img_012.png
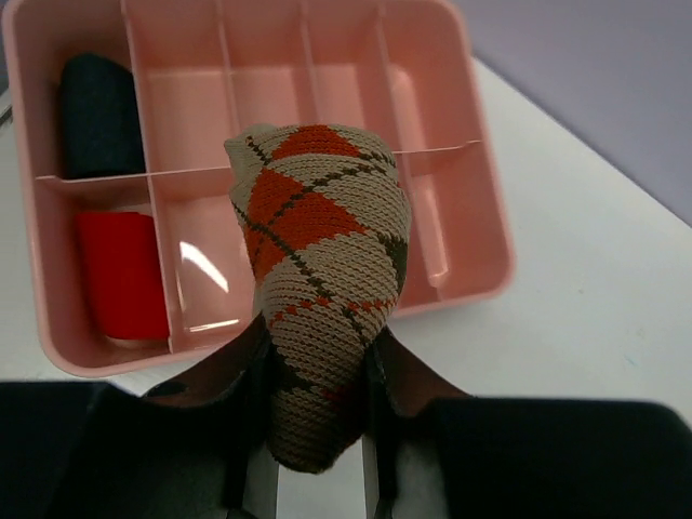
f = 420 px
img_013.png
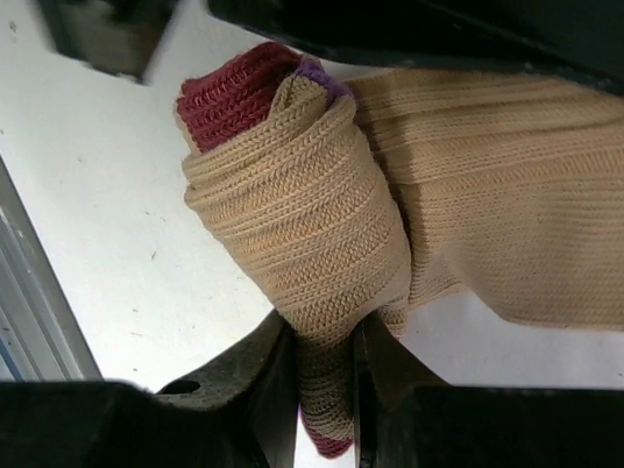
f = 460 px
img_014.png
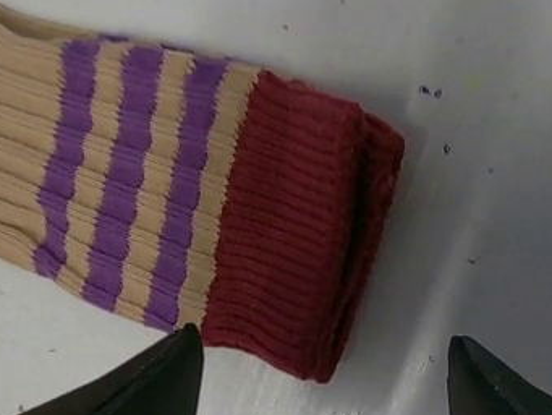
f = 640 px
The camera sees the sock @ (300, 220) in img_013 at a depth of 102 mm.
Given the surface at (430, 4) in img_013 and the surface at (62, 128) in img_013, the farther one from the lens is the surface at (62, 128) in img_013.
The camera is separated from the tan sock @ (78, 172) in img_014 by 198 mm.
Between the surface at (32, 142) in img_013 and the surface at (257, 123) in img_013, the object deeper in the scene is the surface at (32, 142) in img_013.
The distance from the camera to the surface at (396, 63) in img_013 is 69 mm.
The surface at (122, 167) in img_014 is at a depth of 193 mm.
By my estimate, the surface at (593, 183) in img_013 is 87 mm from the camera.
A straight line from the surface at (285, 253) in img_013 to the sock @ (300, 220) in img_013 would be 9 mm long.
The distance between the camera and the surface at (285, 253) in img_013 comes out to 105 mm.
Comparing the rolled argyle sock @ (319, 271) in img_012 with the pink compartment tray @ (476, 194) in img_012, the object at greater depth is the pink compartment tray.
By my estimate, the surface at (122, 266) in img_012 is 268 mm from the camera.
